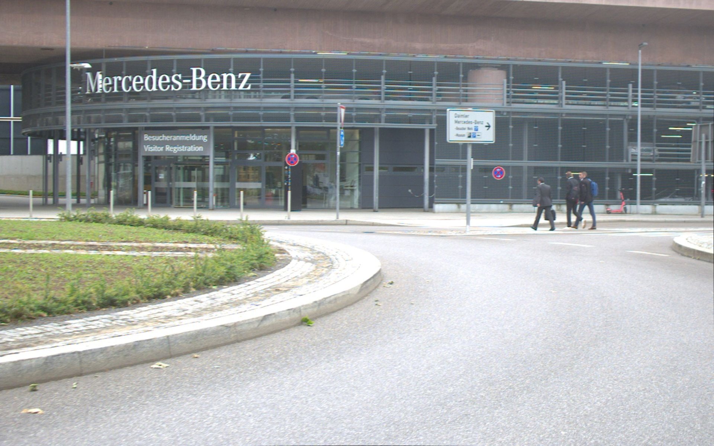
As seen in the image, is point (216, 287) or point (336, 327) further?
point (216, 287)

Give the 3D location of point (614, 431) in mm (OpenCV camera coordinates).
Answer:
(1587, 1289, 7769)

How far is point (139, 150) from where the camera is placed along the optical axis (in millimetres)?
66738

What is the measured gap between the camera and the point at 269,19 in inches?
2489

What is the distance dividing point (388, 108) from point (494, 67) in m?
9.59

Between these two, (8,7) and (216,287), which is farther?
(8,7)

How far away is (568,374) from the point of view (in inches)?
392

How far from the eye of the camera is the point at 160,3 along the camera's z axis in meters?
62.1

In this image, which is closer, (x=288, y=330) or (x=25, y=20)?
(x=288, y=330)

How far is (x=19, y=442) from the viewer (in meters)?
7.05

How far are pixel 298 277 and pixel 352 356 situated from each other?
575cm

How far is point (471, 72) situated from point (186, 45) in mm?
17027

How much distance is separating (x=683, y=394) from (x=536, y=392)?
3.51ft

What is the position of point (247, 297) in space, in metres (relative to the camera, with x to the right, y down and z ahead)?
(-1.15, 0.84, 13.68)

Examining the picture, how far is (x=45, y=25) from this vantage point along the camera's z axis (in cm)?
6105

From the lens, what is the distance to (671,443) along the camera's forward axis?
751 centimetres

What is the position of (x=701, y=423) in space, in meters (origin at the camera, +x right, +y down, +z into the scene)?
(2.20, 1.30, 8.11)

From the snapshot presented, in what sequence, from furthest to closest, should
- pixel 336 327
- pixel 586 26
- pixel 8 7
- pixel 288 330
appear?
pixel 586 26, pixel 8 7, pixel 336 327, pixel 288 330

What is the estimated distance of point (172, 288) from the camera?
12.8 metres

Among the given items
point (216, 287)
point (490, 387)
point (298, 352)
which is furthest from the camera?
point (216, 287)

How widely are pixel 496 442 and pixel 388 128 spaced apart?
2088 inches

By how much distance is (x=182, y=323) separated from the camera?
11608 millimetres

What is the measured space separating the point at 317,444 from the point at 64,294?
19.9 ft
